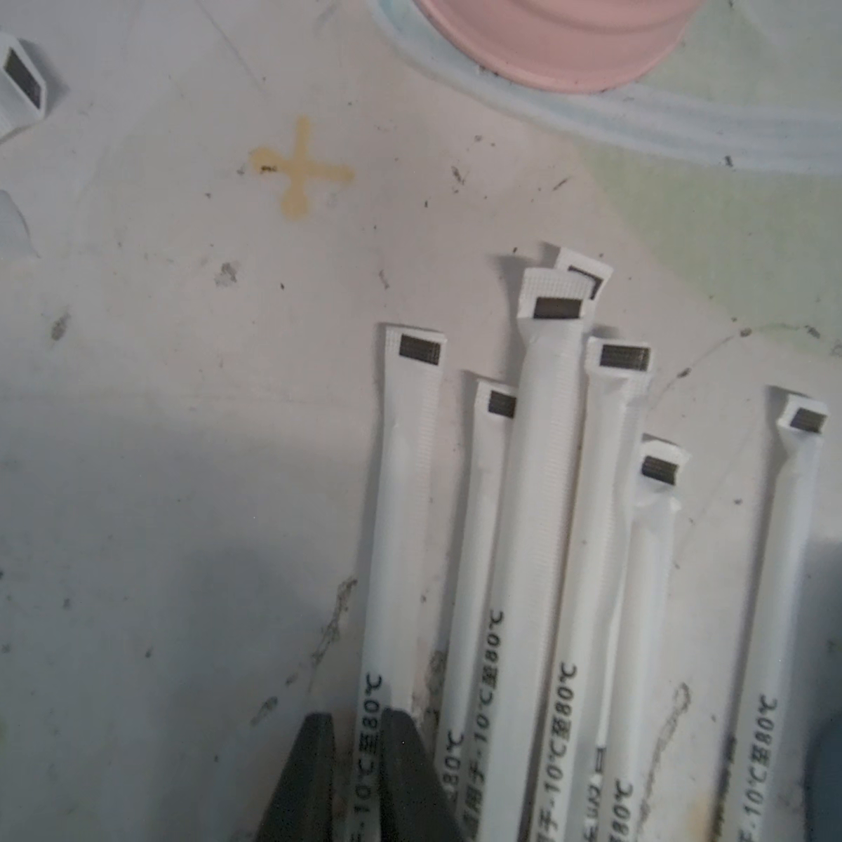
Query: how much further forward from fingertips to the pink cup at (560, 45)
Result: Roughly 0.077 meters.
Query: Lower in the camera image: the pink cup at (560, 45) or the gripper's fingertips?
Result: The gripper's fingertips are lower in the camera image.
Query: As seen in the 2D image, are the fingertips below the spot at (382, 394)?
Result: Yes.
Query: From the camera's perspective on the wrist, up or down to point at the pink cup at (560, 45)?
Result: Head up to aim at the pink cup at (560, 45).
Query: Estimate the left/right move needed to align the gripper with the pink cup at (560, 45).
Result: Should be 0.048 meters right.
